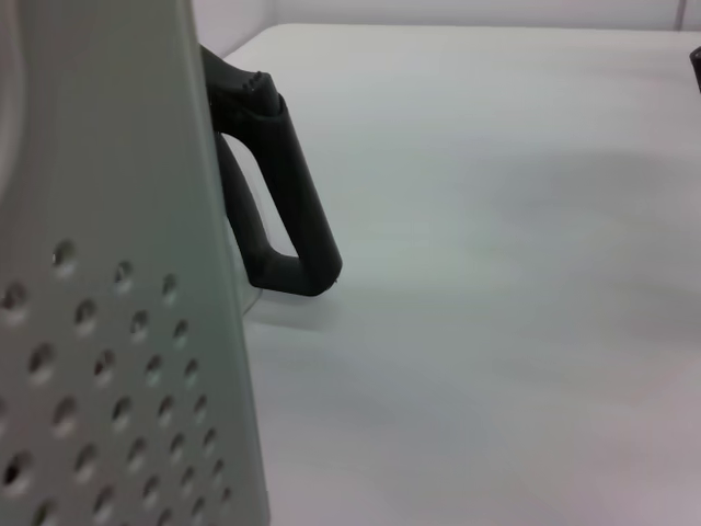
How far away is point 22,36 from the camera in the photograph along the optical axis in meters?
0.073

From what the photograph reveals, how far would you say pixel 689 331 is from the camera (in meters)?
0.271

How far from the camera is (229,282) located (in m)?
0.146

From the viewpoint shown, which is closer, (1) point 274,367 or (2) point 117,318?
(2) point 117,318

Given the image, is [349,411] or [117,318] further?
[349,411]

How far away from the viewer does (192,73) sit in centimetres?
12.1

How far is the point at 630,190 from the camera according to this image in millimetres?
364

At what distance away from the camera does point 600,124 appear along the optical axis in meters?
0.433

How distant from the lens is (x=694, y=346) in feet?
0.864

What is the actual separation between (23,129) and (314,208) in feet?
0.614

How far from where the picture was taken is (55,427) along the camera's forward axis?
0.311ft

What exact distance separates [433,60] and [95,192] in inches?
19.78

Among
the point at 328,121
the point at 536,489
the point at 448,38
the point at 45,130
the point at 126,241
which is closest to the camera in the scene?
the point at 45,130

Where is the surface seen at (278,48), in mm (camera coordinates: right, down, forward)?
(-59, -202, 617)

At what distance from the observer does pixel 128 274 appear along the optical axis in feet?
0.352

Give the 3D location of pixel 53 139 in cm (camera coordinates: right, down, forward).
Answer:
(-3.7, -1.6, 8.6)

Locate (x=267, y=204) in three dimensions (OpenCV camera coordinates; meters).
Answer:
(-0.042, -0.036, 0.373)

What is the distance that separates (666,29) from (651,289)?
16.33 inches

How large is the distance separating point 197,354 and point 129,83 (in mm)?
57

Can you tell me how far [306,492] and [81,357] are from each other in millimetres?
142

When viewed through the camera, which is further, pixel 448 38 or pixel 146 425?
pixel 448 38

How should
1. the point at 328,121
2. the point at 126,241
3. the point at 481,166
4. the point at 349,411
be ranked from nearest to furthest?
the point at 126,241 → the point at 349,411 → the point at 481,166 → the point at 328,121
